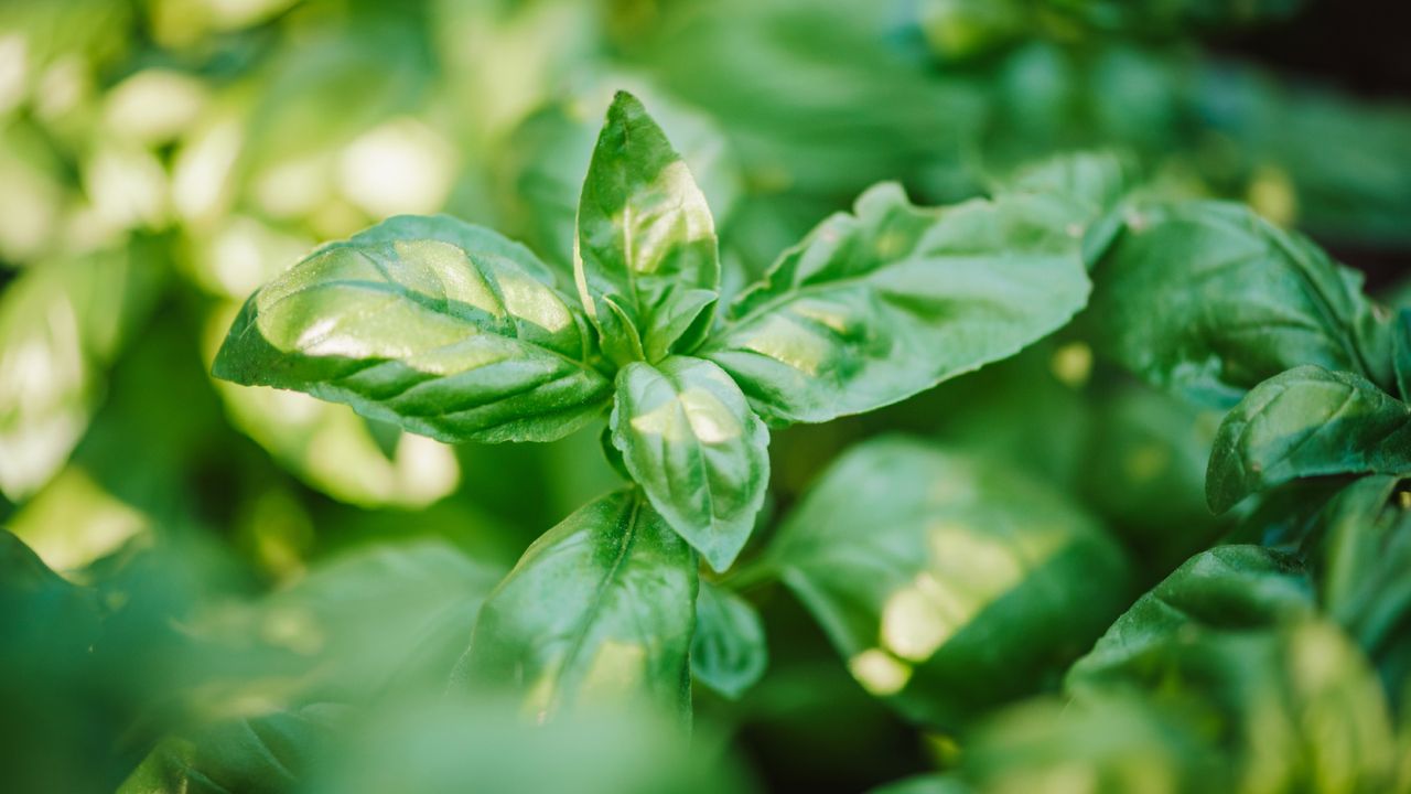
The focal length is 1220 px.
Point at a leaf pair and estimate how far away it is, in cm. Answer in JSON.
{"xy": [659, 326], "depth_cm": 18.5}
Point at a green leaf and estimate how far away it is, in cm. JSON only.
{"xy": [423, 336], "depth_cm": 16.3}
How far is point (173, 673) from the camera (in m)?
0.207
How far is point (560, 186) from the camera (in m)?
0.222
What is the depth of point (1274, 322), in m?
0.192
